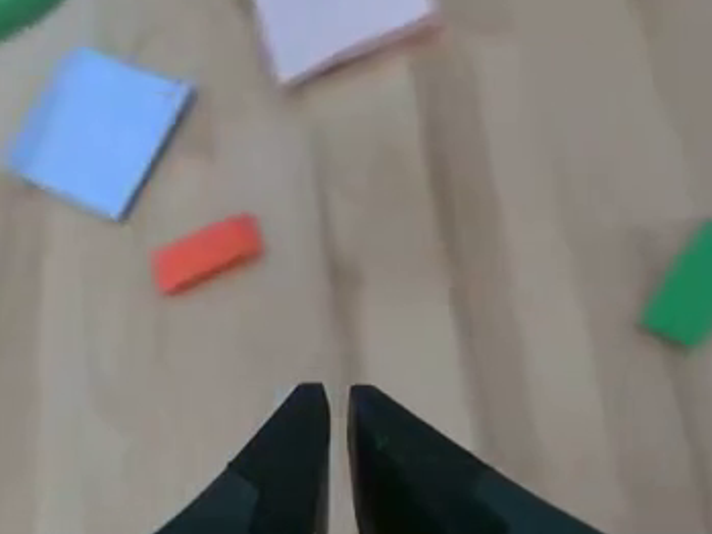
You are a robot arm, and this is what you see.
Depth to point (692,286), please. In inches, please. 9.7 inches
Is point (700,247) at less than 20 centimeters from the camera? No
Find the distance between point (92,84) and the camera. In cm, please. 33.2 centimeters
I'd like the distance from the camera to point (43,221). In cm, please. 31.7 centimeters
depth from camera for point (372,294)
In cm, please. 27.2 centimeters
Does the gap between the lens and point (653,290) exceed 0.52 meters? No
